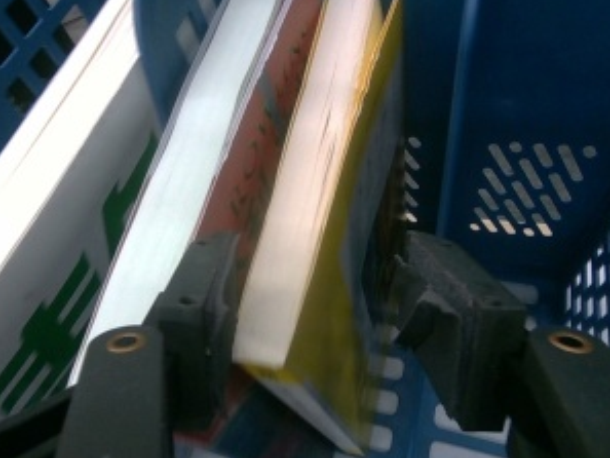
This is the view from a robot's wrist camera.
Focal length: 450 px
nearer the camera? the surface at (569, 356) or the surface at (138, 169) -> The surface at (569, 356).
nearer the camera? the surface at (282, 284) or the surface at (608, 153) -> The surface at (282, 284).
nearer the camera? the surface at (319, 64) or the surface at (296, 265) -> The surface at (296, 265).
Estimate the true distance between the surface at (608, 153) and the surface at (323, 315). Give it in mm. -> 175 mm.
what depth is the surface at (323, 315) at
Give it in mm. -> 130 mm.
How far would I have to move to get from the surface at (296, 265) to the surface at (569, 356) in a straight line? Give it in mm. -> 63 mm.
